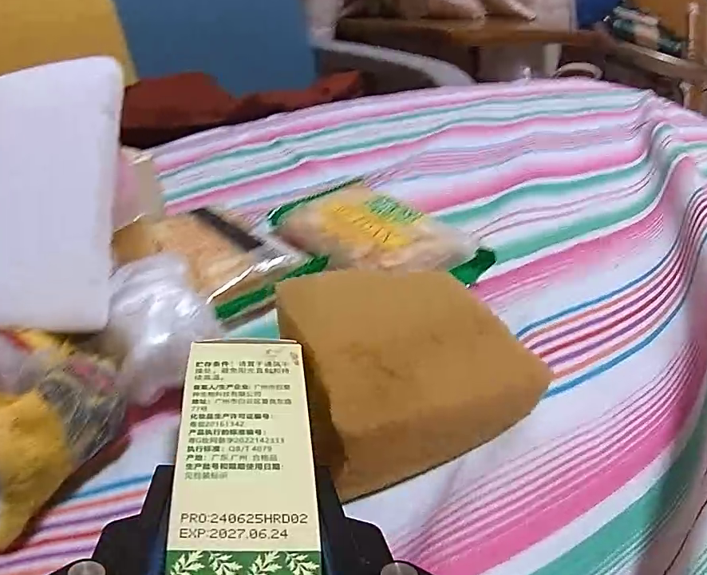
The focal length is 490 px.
<question>The surface at (305, 37) — depth? [m] Number only.</question>
<answer>0.946</answer>
<question>Camera distance of the surface at (197, 520)? [m] Number only.</question>
<answer>0.080</answer>
<question>Which is closest to the camera between the surface at (160, 63) and the surface at (449, 22)?</question>
<answer>surface at (160, 63)</answer>
<question>please estimate depth for the surface at (90, 420)
[m] Number only.</question>
<answer>0.116</answer>
<question>Depth of the surface at (373, 461) from the viewer? [m] Number only.</question>
<answer>0.116</answer>
